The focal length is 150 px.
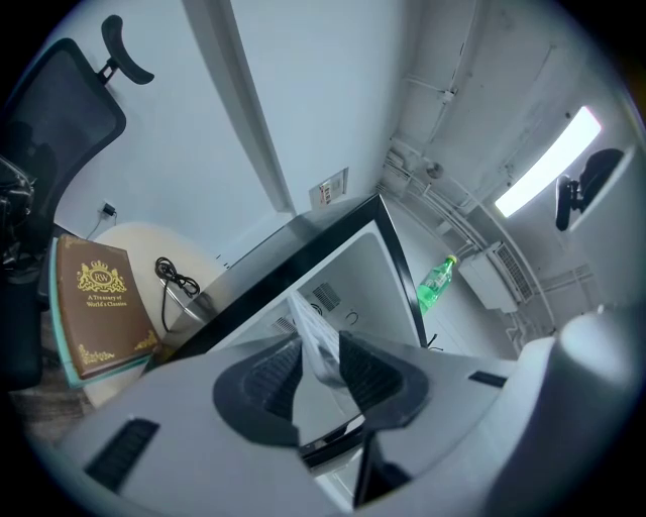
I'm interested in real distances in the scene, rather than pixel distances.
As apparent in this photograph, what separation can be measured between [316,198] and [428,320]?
201.7 cm

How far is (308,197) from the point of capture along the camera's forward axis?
1.374 meters

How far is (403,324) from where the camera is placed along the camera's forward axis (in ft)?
0.864

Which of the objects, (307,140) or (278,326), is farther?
(307,140)

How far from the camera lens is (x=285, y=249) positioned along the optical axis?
6.39 inches

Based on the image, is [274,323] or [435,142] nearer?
[274,323]

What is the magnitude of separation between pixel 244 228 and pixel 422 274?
217.1cm

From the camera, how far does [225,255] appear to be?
4.458ft

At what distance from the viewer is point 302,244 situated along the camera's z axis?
0.459 feet

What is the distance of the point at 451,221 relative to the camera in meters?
1.578

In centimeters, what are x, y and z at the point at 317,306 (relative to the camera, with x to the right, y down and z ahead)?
(-1.2, 12.7, 38.7)

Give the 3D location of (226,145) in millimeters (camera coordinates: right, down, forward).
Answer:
(-573, -675, 705)

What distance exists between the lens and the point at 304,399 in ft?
1.192

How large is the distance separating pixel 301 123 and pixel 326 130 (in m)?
0.238

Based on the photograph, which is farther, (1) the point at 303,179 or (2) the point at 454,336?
(2) the point at 454,336

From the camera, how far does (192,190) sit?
2.445 ft

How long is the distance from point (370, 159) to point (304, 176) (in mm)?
930
